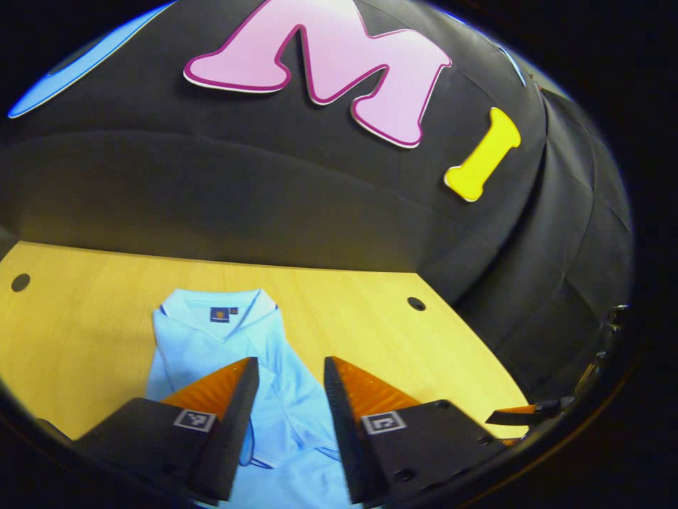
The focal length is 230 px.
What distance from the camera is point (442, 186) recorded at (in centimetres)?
36.5

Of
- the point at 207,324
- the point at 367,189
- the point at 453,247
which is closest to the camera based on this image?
the point at 207,324

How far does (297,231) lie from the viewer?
0.336m

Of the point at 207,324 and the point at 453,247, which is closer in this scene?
the point at 207,324

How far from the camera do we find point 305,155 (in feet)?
0.799

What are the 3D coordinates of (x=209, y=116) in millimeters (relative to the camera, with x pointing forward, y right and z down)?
(162, -123, -164)

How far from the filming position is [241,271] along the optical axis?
1.133ft

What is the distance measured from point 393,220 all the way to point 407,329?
0.219 meters

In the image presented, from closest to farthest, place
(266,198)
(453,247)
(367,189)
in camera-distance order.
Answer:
(266,198) < (367,189) < (453,247)

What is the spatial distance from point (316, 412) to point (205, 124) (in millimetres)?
364

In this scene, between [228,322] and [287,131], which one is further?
[228,322]

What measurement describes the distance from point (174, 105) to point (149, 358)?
0.308m

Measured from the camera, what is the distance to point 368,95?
0.673 ft

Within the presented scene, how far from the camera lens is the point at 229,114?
170 millimetres

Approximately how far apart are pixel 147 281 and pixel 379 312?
389 mm

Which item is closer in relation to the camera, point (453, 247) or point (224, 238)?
point (224, 238)

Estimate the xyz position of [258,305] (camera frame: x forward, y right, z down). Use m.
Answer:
(0.288, -0.108, 0.080)

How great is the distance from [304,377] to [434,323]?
317 mm

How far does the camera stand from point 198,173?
0.207 metres

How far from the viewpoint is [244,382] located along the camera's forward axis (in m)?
0.092

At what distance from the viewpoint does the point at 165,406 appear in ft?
0.155

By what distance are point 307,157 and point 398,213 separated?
0.645ft

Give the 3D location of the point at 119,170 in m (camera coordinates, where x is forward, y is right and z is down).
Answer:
(0.148, -0.246, -0.118)
